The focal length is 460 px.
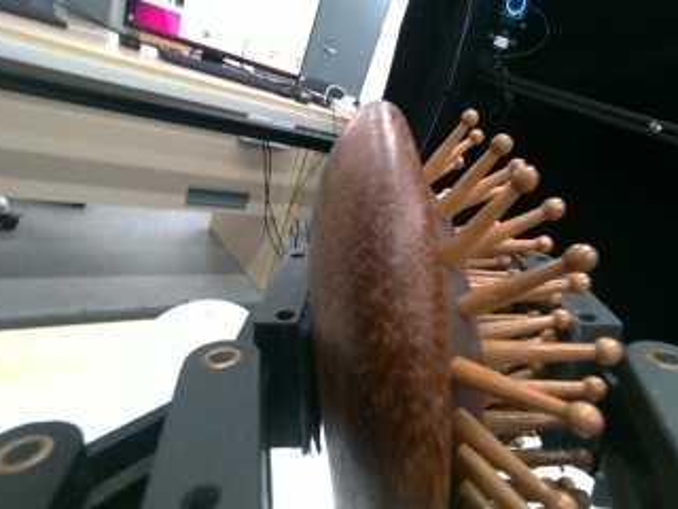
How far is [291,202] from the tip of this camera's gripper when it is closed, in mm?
1613

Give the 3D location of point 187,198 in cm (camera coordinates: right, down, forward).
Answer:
(-48.4, -18.0, 150.9)

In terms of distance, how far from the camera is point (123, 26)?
147.6 centimetres

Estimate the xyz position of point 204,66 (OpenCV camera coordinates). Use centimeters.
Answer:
(-43.1, -60.4, 150.5)

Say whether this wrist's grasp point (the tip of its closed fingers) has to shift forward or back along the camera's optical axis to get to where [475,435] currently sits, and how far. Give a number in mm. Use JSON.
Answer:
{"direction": "back", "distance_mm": 37}

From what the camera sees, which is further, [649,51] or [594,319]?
[649,51]

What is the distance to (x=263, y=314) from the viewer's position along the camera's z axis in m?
0.086

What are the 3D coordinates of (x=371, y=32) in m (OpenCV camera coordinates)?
(0.363, -2.414, 4.988)

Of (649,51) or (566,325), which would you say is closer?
(566,325)

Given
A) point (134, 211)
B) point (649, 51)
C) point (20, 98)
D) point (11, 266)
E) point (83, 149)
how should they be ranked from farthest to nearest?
point (134, 211) → point (11, 266) → point (83, 149) → point (20, 98) → point (649, 51)

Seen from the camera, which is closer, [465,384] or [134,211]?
[465,384]

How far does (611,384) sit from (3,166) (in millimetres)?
1470

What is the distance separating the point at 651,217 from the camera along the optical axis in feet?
3.477

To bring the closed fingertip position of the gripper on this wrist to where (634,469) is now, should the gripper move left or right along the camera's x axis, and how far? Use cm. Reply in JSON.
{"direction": "right", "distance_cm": 3.0}

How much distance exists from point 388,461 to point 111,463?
4.0 centimetres

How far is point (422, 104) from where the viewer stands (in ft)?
4.618

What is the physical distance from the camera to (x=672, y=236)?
1026mm

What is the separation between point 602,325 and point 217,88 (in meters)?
1.448

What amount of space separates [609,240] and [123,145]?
1.340 meters

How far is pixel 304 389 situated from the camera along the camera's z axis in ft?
0.278

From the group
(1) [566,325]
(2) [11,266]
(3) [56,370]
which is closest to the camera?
(1) [566,325]

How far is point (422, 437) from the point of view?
62 millimetres

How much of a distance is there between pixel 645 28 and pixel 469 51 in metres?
0.452

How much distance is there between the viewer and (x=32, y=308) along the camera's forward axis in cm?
136.5

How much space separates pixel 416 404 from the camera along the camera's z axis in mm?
62

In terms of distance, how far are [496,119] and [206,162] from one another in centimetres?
91.8

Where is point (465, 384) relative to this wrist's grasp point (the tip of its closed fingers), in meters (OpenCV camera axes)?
(0.004, 0.014, -0.037)
